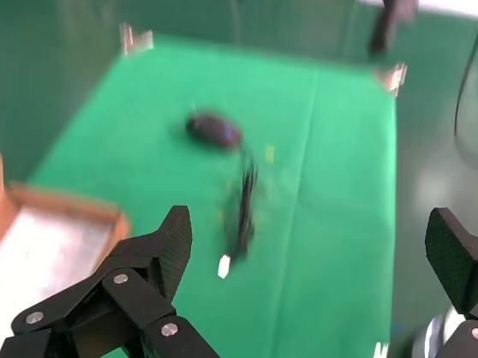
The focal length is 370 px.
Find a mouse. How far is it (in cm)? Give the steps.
Pixel: (214, 129)
Opposite edges: (186, 120), (240, 139)
Size in pixels = sqrt((240 - 186)^2 + (139 - 120)^2) = 57 px
Physical size: about 10.0 cm
Distance from the camera = focal length * physical size / size in pixels = 370 * 10.0 / 57 = 64.9 cm
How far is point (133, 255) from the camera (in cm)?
12.0
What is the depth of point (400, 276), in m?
0.545
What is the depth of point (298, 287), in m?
0.512
